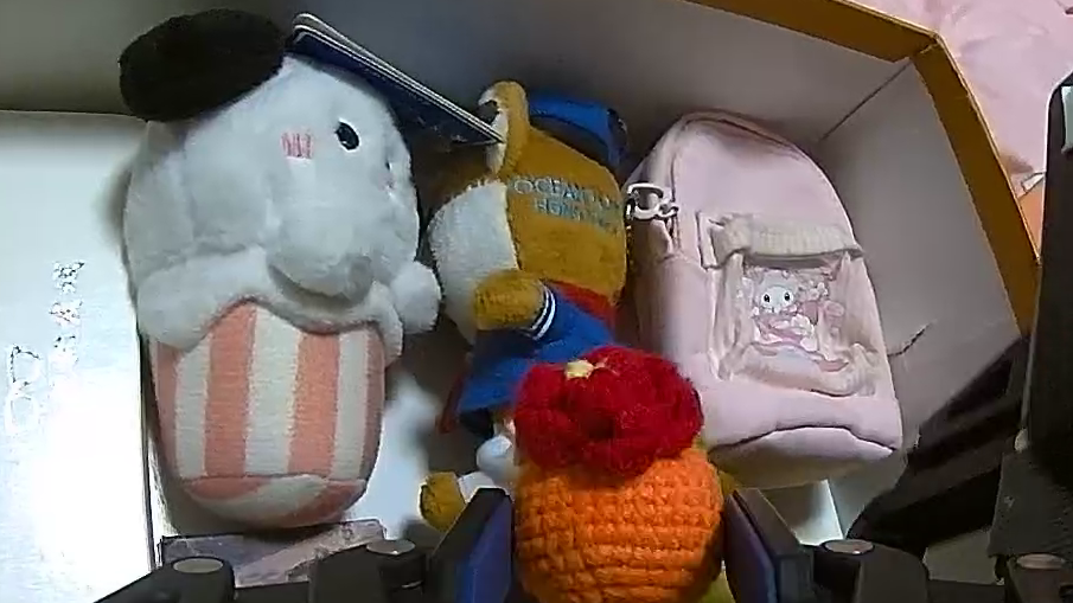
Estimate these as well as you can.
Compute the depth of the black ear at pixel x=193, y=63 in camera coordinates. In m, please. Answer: 0.165 m
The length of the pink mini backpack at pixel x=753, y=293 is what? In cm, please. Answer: 12.0 cm
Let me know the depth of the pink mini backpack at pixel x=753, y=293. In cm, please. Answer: 25.3 cm
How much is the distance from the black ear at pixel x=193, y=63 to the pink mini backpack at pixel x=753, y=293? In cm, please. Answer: 16.2 cm
